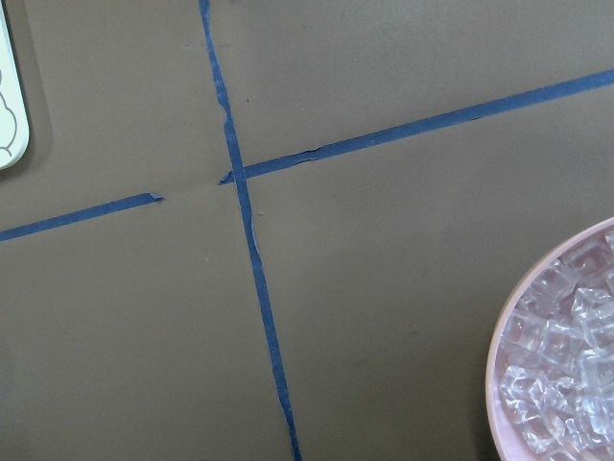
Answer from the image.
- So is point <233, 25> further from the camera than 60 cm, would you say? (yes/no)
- No
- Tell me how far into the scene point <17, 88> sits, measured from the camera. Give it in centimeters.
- The camera is 42.3 cm from point <17, 88>.
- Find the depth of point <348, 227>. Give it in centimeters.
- I'd estimate 35.5 cm.
